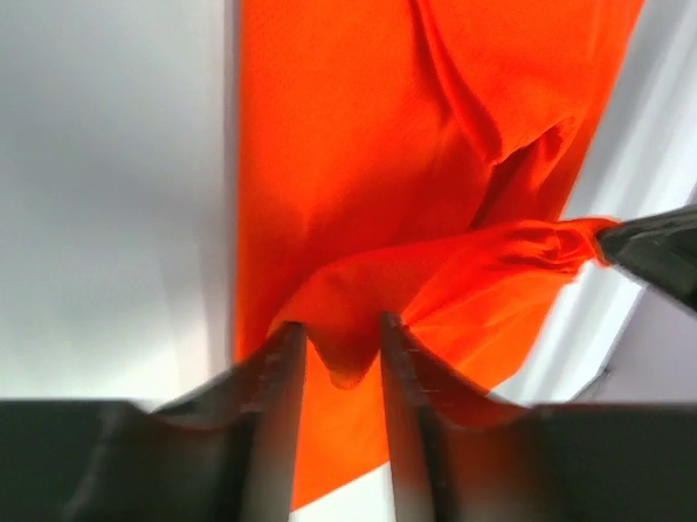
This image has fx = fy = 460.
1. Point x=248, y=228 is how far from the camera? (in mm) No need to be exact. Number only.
138
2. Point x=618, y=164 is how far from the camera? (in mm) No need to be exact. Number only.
332
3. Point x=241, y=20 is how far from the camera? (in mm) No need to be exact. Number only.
110
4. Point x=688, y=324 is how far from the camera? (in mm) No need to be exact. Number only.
616
